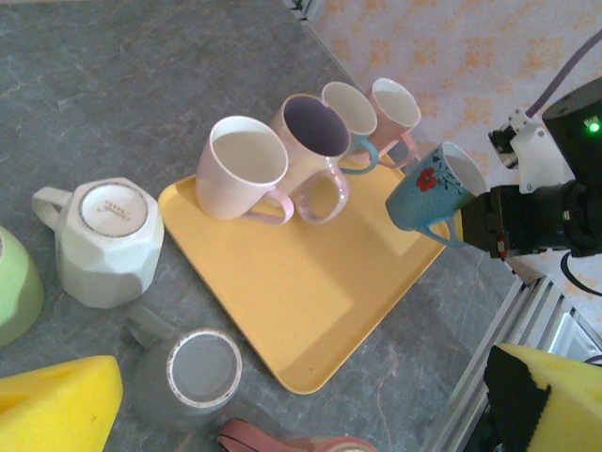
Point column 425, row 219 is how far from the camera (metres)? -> 0.45 m or so.
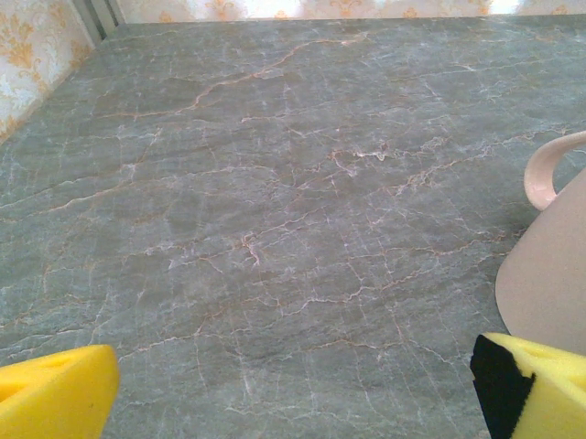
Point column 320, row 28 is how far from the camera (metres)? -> 0.37 m or so.
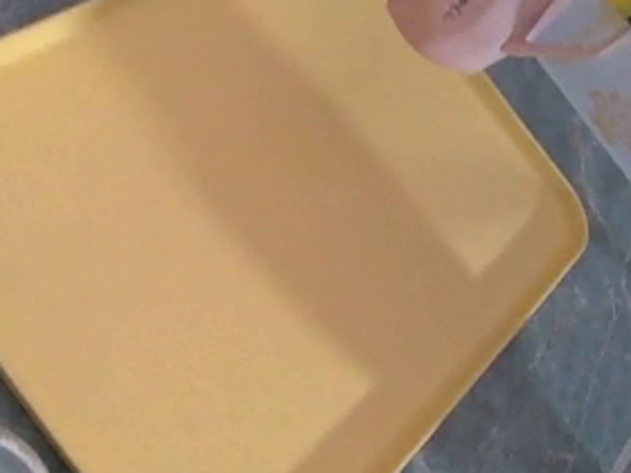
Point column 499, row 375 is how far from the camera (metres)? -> 0.51 m or so.
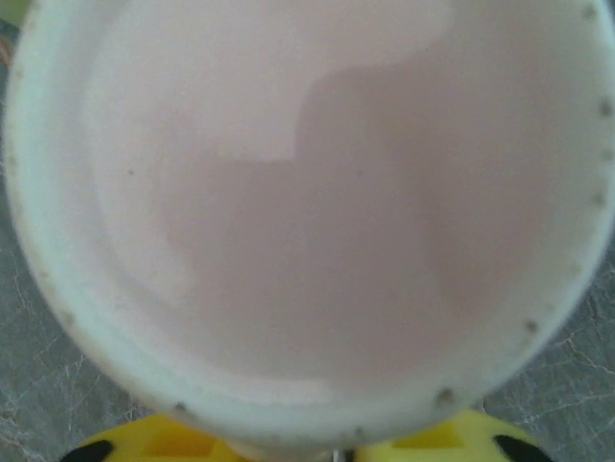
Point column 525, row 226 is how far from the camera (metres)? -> 0.05 m or so.
